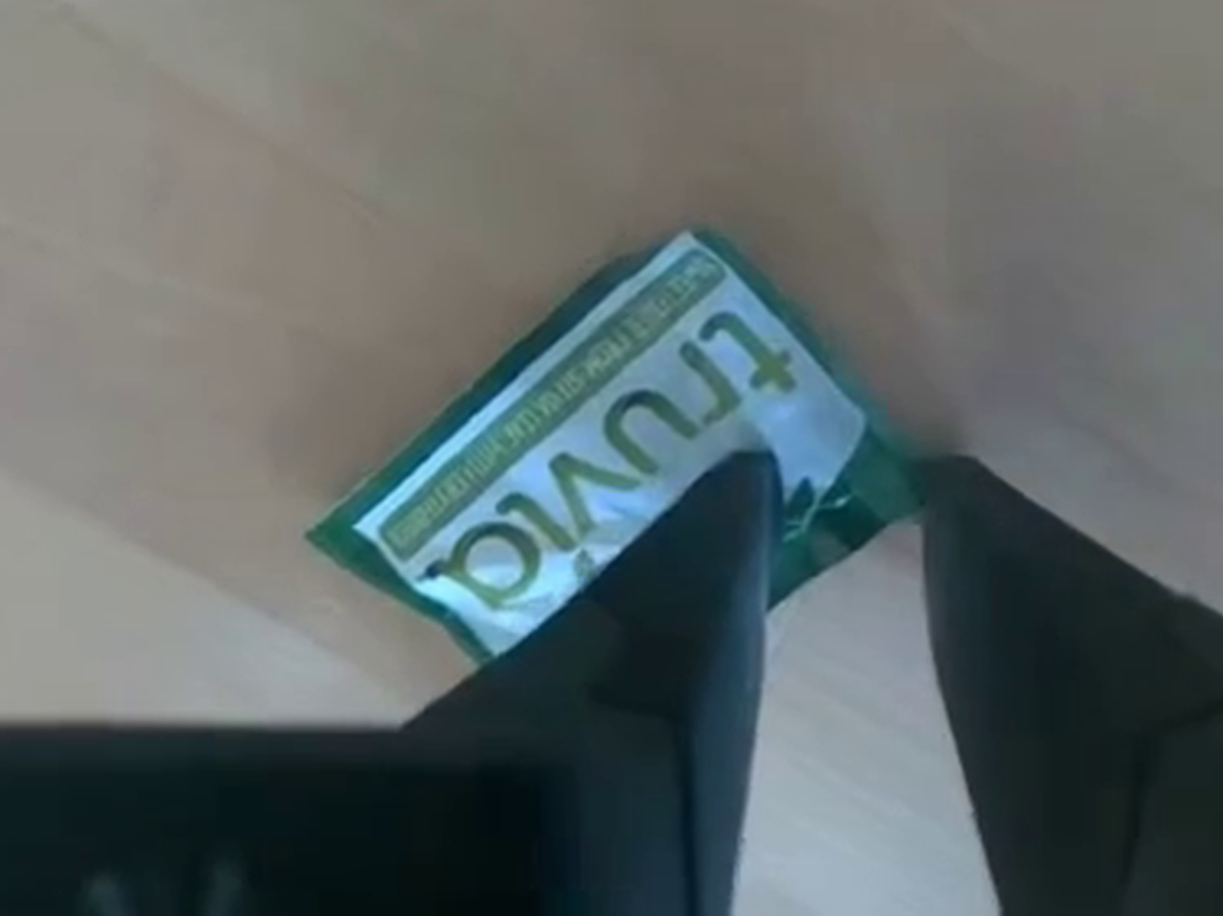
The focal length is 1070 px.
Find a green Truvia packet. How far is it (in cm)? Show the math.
Position in the image: (666, 376)
Edges: (460, 637), (816, 340)
Size in the image = sqrt((816 - 460)^2 + (637 - 340)^2) = 464 px
Actual size ≈ 4.4 cm
Depth = focal length * actual size / size in the image = 1070 * 4.4 / 464 = 10.1 cm
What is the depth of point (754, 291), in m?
0.092
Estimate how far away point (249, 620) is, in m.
0.107
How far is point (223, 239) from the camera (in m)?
0.090
